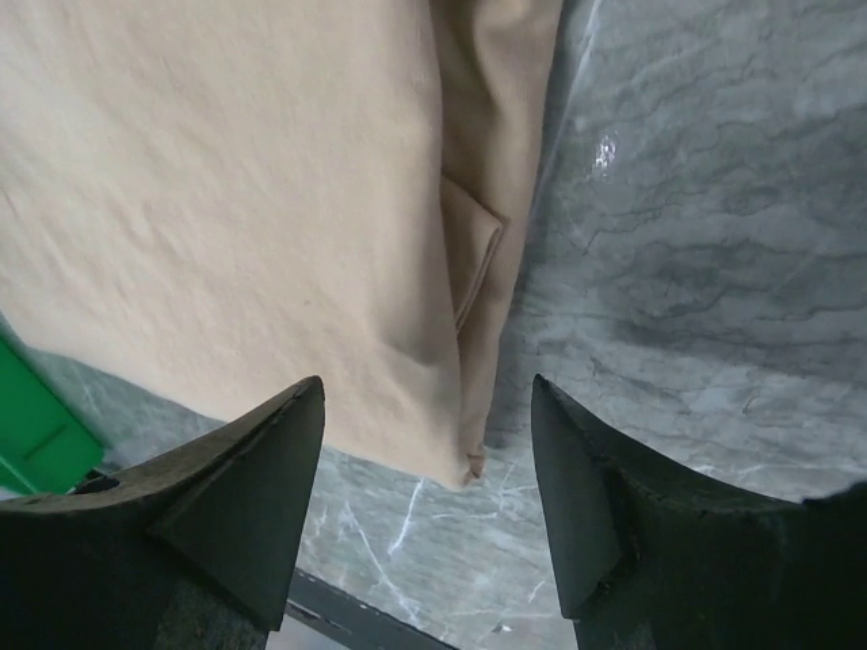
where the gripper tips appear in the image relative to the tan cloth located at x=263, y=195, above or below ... below
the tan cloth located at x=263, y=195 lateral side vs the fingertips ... left
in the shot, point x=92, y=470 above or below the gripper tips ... below
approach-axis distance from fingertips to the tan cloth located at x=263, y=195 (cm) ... 4.2
